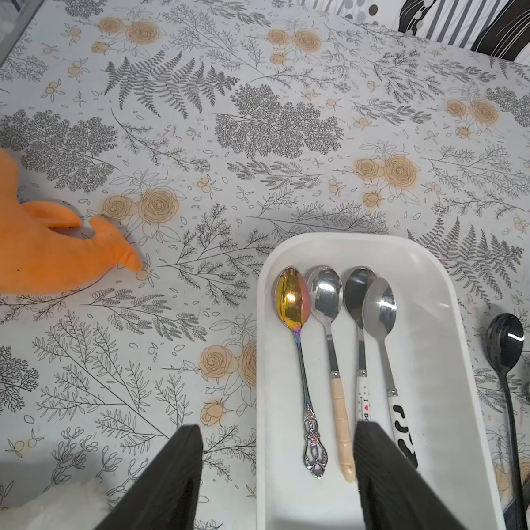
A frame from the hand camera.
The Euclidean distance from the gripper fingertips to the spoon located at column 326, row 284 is 19.4 cm.
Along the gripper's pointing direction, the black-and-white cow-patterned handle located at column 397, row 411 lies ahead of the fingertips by 12.3 cm.
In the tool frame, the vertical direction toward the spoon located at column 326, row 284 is down.
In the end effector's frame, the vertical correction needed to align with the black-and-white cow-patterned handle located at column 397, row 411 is 14.3 cm down.
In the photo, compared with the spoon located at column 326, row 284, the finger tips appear lower.
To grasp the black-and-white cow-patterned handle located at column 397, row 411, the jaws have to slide right.
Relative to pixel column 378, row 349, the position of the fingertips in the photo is lower.
